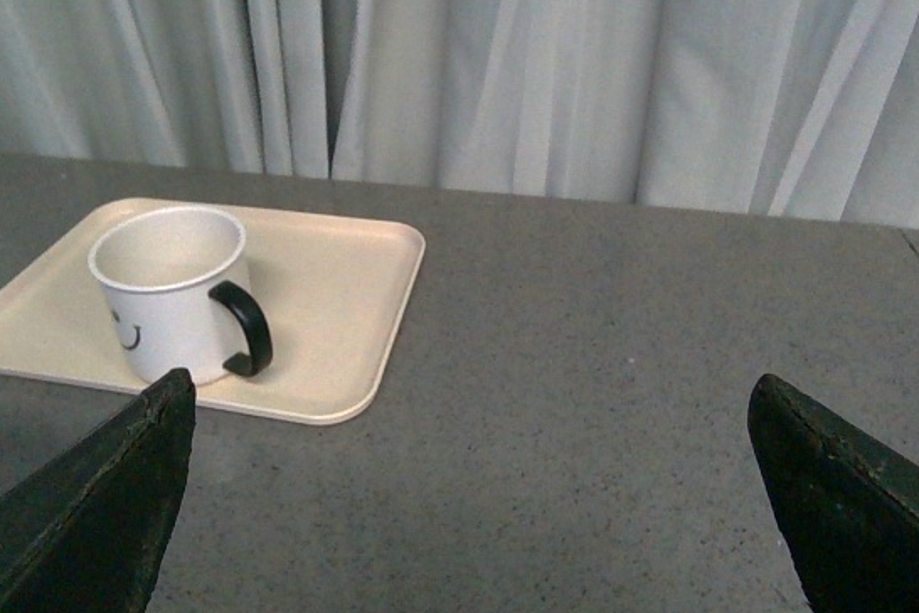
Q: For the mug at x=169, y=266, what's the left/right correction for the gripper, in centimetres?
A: left by 17.8 cm
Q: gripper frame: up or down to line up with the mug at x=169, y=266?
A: down
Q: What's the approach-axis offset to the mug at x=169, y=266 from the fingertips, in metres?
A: about 0.307 m
